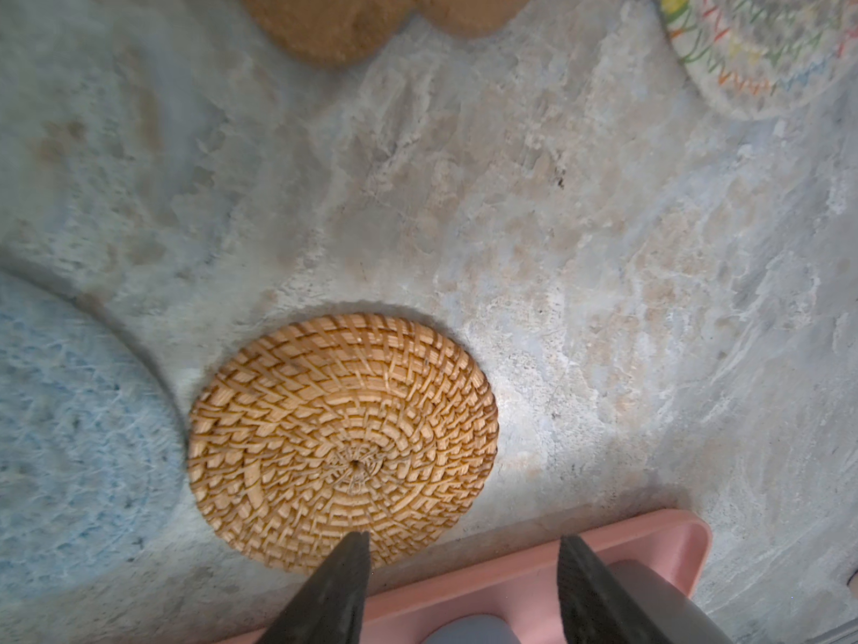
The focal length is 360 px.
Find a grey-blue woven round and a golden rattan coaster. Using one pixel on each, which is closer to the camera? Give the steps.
Grey-blue woven round: pixel (51, 424), depth ≈ 9.7 cm
Golden rattan coaster: pixel (343, 440), depth ≈ 12.9 cm
Depths: 9.7 < 12.9
Closer: grey-blue woven round
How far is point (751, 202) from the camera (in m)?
0.146
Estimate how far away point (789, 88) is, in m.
0.124
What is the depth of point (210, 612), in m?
0.145
